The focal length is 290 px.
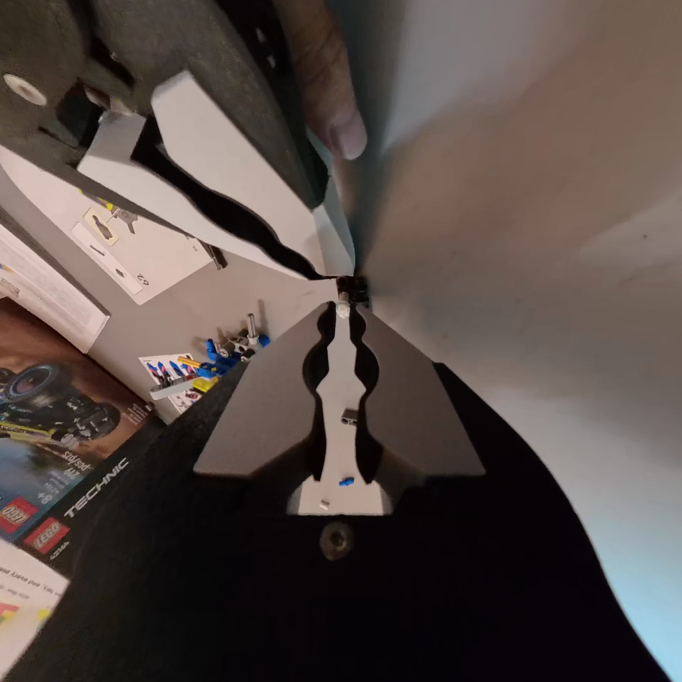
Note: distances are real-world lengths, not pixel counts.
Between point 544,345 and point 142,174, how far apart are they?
0.169m

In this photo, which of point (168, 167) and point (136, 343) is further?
point (136, 343)

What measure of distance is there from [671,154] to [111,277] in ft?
1.018

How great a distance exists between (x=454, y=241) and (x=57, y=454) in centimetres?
37.4

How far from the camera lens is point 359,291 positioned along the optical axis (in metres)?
0.152

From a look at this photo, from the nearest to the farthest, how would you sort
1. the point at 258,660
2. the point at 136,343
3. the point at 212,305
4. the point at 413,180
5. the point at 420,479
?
the point at 258,660
the point at 420,479
the point at 413,180
the point at 212,305
the point at 136,343

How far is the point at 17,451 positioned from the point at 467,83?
0.405 meters

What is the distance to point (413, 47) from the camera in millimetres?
98

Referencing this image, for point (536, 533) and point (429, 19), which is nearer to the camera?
point (536, 533)

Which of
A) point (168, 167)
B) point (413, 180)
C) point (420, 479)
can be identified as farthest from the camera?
point (413, 180)

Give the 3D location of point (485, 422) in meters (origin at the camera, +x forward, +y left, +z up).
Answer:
(0.077, -0.038, -0.021)

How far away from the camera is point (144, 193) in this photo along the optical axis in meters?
0.093

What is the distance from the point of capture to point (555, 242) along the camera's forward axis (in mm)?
114

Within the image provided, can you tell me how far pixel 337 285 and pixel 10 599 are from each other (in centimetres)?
46.7

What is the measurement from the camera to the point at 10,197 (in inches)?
8.68

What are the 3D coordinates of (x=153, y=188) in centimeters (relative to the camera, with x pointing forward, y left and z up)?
(9.0, 5.8, 4.7)

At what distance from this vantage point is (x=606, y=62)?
3.36 inches

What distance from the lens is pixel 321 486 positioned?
29.6cm

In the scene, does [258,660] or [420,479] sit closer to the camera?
[258,660]

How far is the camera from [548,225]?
4.41 inches

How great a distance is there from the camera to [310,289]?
0.169 m

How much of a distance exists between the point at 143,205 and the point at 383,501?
0.829 feet

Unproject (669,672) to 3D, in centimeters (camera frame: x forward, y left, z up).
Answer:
(25.2, -27.9, -28.1)
